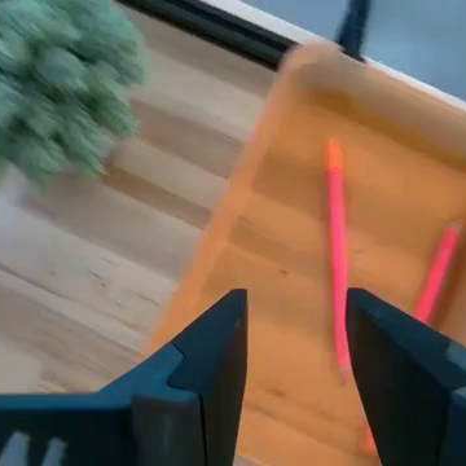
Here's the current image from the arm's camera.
**Question:** Which way should the camera pan to bring the long pink pencil at <334, 150> to the middle of the frame: left or right?
**Answer:** Right

**Question:** If this photo were mirrored left to right, would the long pink pencil at <334, 150> end up on the right half?
**Answer:** No

**Question:** Is the smooth orange bin at <440, 168> most distant from the left or right edge of the photo?
**Answer:** Left

